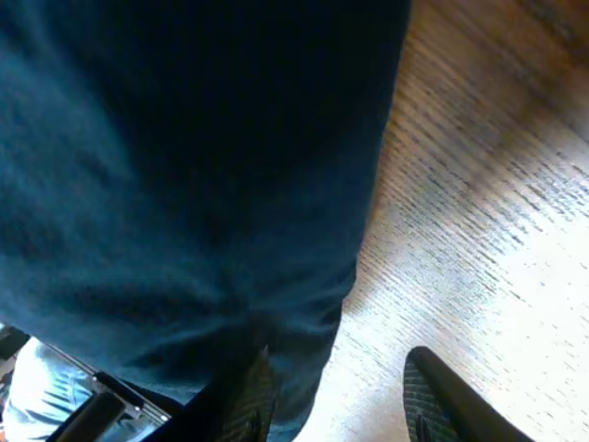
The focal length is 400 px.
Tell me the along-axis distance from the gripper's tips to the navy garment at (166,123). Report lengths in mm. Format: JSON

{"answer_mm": 18}

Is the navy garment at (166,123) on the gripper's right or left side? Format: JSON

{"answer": "left"}

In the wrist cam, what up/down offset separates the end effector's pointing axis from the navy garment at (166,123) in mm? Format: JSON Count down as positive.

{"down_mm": -54}

